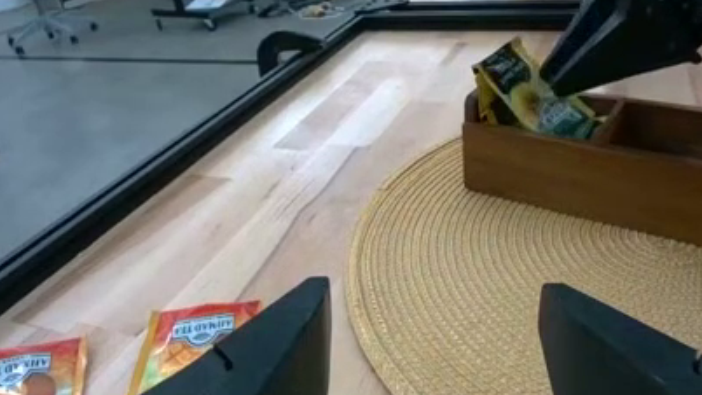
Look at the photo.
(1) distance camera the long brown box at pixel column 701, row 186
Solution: approximately 0.28 meters
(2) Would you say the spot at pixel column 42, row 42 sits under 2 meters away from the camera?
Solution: no
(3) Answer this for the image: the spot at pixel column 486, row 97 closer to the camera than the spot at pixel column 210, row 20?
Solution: yes
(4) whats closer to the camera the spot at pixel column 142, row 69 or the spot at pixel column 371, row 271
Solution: the spot at pixel column 371, row 271
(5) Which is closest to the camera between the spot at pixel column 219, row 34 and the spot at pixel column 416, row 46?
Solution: the spot at pixel column 416, row 46
